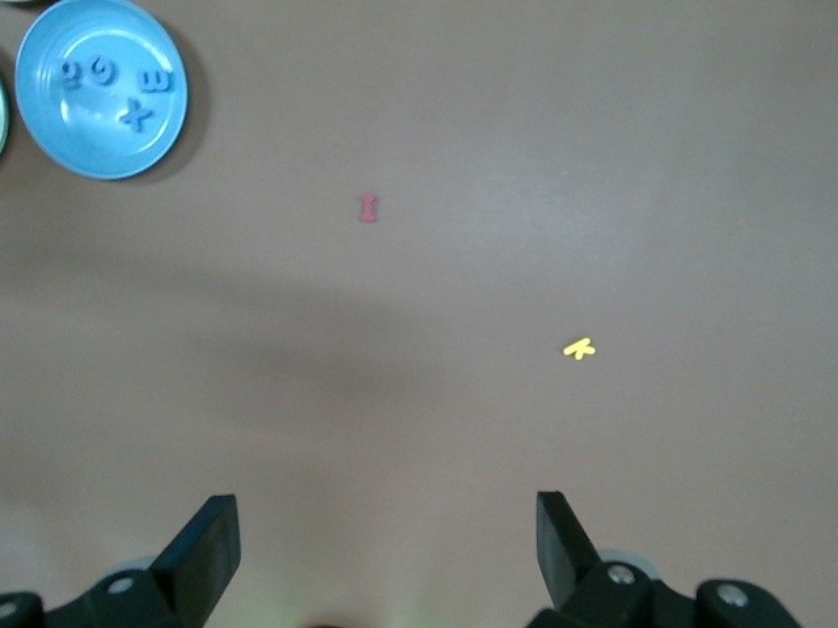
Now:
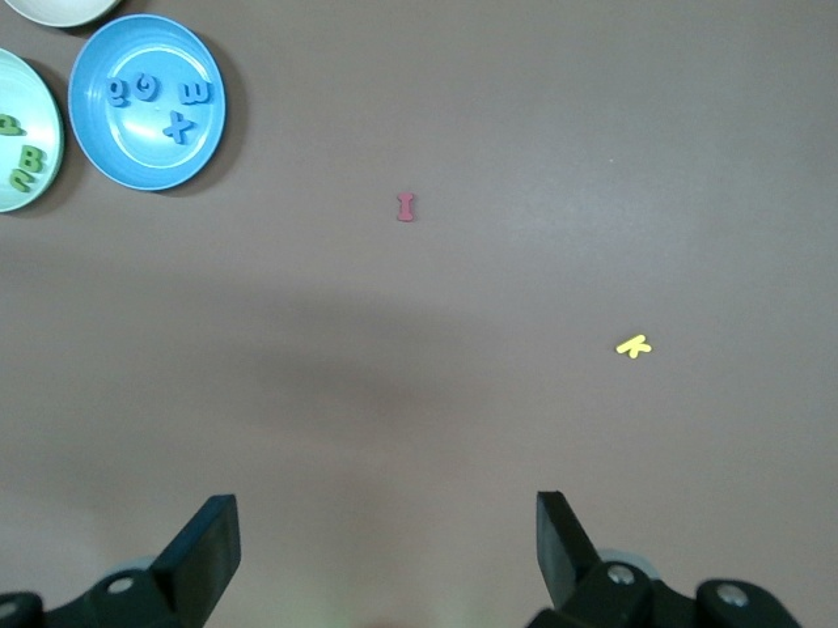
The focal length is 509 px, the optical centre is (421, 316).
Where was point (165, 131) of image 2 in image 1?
[122, 118]
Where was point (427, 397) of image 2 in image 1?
[383, 393]
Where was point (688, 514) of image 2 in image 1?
[623, 505]
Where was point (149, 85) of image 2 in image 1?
[106, 69]
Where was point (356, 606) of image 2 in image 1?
[308, 596]
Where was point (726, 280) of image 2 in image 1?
[664, 290]
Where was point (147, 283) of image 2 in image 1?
[99, 273]
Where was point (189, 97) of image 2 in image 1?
[148, 84]
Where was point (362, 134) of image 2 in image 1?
[326, 133]
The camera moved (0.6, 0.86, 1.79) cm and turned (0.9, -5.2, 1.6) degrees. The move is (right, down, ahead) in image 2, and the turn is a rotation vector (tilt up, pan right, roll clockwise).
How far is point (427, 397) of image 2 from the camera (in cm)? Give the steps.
In image 1: (383, 393)
Lens distortion: small
Corrected for the turn = (383, 393) rotated by (-0.9, 5.2, -1.6) degrees = (431, 401)
Parallax in x = 431 - 427 = 4 px, too small to triangulate
Depth ≈ 61.9 cm
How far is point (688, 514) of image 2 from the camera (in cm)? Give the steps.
In image 1: (623, 505)
Lens distortion: small
Corrected for the turn = (623, 505) rotated by (-0.9, 5.2, -1.6) degrees = (686, 516)
Parallax in x = 686 - 688 = -2 px, too small to triangulate
Depth ≈ 59.5 cm
